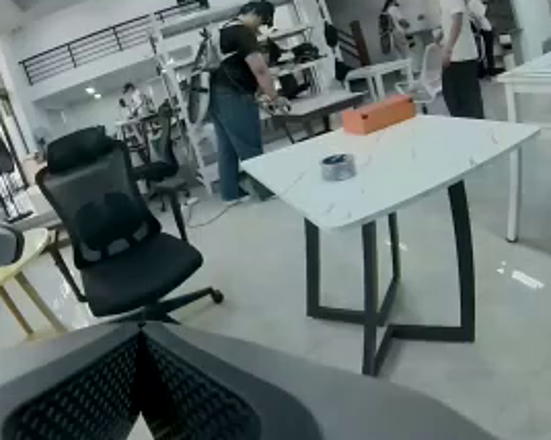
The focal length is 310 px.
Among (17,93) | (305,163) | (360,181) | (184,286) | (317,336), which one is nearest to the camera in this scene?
(360,181)

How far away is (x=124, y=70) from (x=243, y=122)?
9.216ft

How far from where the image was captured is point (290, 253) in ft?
6.463

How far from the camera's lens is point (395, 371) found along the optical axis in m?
1.124

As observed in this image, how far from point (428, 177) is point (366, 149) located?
324 mm

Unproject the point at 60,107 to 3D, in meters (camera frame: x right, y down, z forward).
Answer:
(-3.102, -1.665, 3.645)

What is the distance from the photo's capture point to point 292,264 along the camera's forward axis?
6.120ft

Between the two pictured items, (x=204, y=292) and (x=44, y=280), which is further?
(x=44, y=280)

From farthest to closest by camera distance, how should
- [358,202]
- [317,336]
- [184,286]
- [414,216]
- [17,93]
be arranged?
[17,93]
[414,216]
[184,286]
[317,336]
[358,202]

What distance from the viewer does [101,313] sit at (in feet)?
3.308

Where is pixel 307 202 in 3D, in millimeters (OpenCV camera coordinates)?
(74, -40, 761)

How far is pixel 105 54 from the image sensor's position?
368.4 centimetres

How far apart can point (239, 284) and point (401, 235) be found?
37.73 inches

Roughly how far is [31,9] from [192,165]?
2697 millimetres

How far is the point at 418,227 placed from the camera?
1932 millimetres

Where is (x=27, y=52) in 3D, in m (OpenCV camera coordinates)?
(-3.453, -2.473, 3.111)

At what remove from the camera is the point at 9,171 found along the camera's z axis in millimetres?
3377

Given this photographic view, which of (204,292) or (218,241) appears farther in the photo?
(218,241)

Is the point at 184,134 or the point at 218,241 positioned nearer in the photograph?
the point at 218,241

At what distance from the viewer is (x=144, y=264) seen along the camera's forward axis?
4.155ft

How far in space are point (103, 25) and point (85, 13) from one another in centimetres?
35.3

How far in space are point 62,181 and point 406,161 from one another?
4.611 ft

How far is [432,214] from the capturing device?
79.16 inches
